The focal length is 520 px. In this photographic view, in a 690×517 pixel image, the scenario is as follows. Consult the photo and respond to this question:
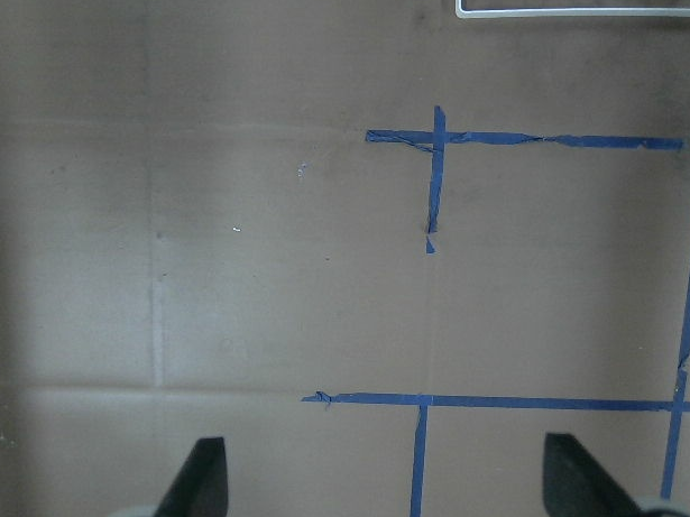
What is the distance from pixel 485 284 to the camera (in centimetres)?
47.5

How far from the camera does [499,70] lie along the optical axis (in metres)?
0.448

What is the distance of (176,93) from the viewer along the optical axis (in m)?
0.449

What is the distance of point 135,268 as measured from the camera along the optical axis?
471 mm

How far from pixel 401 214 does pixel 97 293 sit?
0.935 ft

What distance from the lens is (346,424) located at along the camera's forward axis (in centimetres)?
49.4

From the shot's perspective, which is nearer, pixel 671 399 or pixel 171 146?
pixel 171 146

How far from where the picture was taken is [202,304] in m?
0.476

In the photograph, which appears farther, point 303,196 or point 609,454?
point 609,454

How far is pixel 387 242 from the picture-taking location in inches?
18.47

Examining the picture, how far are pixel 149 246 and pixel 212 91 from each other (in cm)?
14.8

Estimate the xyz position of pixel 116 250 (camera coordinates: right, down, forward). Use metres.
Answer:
(-0.206, -0.007, 0.469)

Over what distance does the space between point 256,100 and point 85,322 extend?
0.255 metres

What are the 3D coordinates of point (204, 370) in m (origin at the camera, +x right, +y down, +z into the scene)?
(-0.131, 0.105, 0.486)

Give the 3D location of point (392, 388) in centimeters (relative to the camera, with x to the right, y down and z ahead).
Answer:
(4.4, 12.2, 48.9)

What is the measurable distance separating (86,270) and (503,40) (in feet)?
1.372

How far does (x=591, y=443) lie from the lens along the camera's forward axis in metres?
0.497

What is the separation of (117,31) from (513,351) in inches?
17.67

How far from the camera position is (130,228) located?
1.529ft

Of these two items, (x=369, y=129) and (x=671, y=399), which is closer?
(x=369, y=129)

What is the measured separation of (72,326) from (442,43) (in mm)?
416
